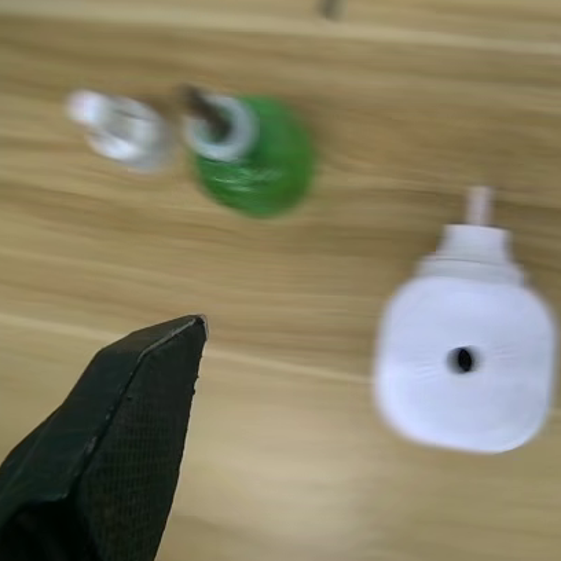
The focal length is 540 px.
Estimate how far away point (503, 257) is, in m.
0.174
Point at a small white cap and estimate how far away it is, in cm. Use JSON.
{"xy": [120, 127], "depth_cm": 20.5}
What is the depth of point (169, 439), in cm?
8.2
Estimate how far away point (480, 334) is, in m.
0.159
